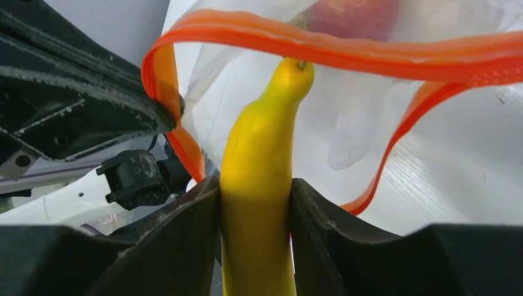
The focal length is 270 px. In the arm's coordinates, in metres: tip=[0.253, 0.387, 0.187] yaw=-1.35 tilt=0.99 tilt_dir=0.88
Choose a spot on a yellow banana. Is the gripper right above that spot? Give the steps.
Yellow banana: pixel (261, 179)
Spot straight below the gripper: (372, 147)
Error right in the picture ≈ 0.028 m (as if seen from straight overhead; perspective puts the point's pixel left of the landing spot)
Error up in the picture ≈ 0.010 m (as if seen from straight overhead; perspective puts the point's pixel below the landing spot)
Picture right, in the arm's axes = (cos(yaw), sin(yaw)) = (cos(-1.35), sin(-1.35)) = (0.219, -0.976)
Picture up, in the arm's axes = (-sin(yaw), cos(yaw)) = (0.976, 0.219)
Move = error right · picture right + error up · picture up = 0.028 · (0.219, -0.976) + 0.010 · (0.976, 0.219) = (0.016, -0.025) m
New position = tip + move = (0.253, 0.387) + (0.016, -0.025) = (0.269, 0.362) m
Length of the move = √(0.016² + (-0.025)²) = 0.030 m
Lined up (within 0.02 m)? 0.030 ≥ 0.02, so no
